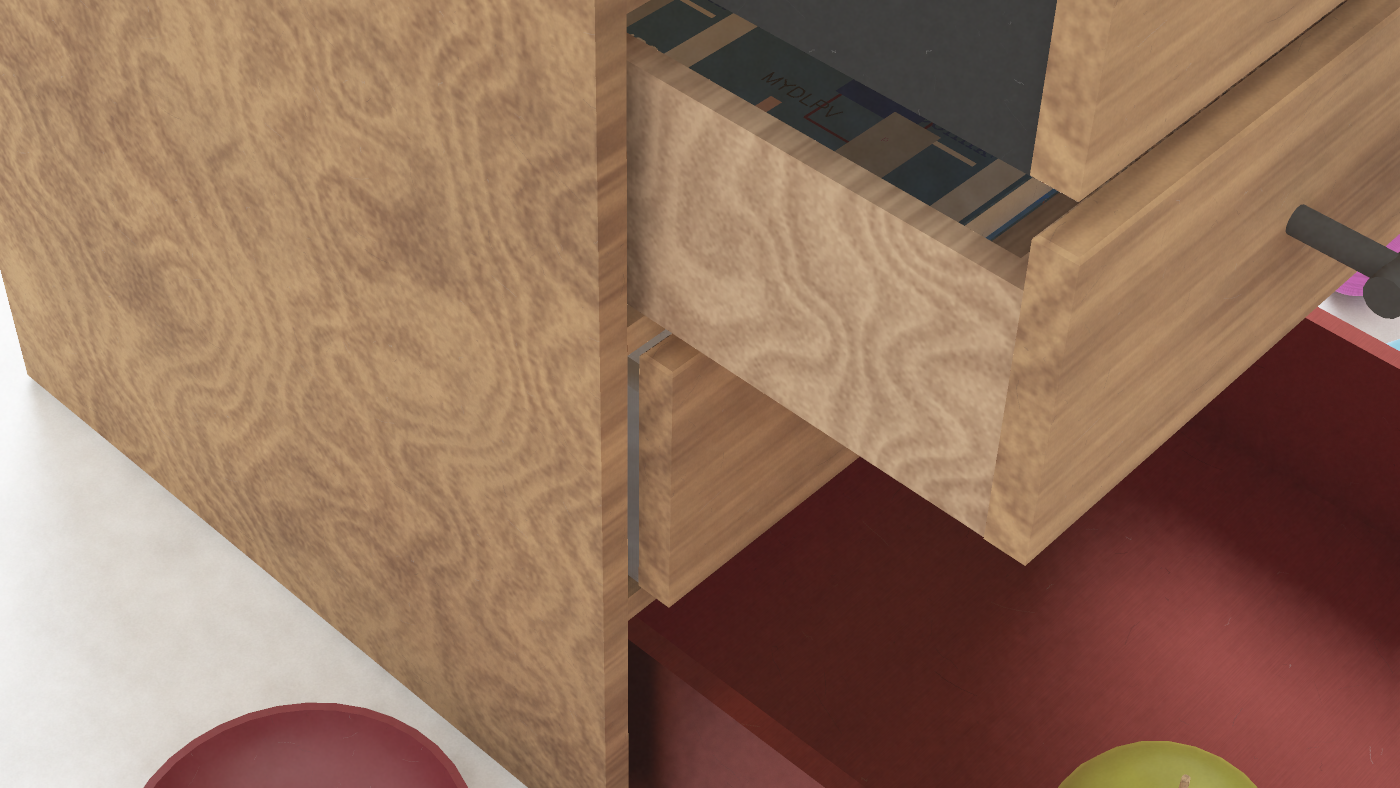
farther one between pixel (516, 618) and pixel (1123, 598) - pixel (1123, 598)
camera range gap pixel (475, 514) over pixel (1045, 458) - 0.17m
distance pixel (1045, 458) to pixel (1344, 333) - 0.32m
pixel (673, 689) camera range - 0.67m
